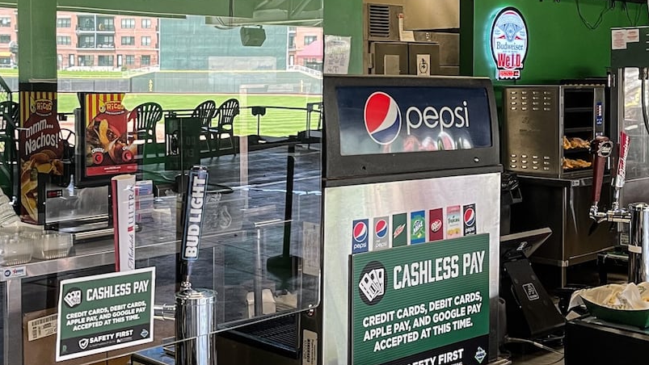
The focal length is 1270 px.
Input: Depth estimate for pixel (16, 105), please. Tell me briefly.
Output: 1.98 m, roughly.
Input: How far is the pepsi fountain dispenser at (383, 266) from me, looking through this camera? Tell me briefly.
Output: Close to 2.42 m.
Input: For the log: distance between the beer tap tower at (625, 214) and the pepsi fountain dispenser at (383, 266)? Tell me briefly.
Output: The distance is about 1.01 m.
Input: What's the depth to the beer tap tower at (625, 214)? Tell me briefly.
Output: Approximately 3.18 m.
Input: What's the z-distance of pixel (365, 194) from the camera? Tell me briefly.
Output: 2.40 m, roughly.
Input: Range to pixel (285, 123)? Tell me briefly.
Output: Roughly 2.31 m.
